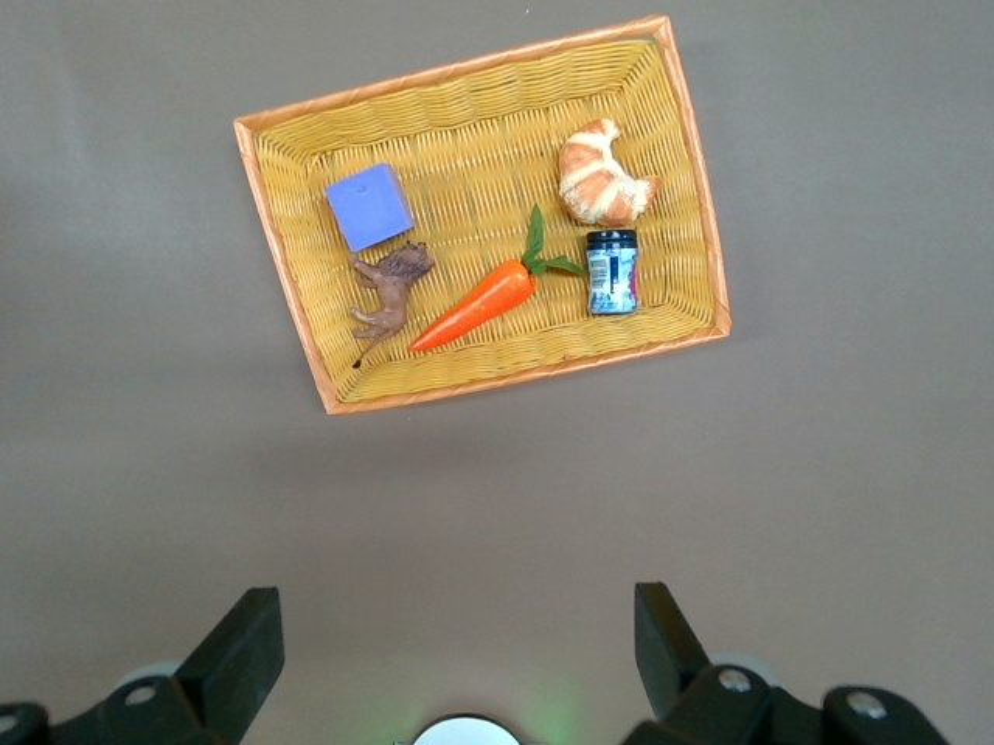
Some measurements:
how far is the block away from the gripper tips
~43.9 cm

